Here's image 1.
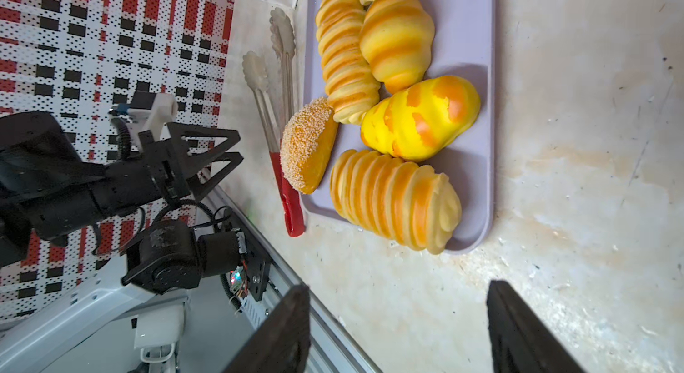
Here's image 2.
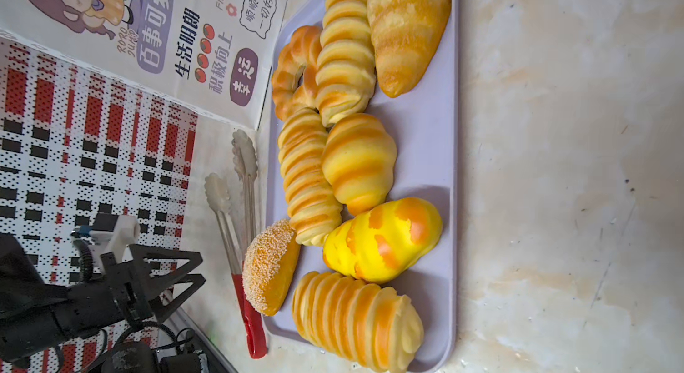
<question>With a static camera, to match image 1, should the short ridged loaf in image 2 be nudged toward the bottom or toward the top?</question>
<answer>Toward the top.</answer>
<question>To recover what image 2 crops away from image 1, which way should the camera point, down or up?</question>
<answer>Down.</answer>
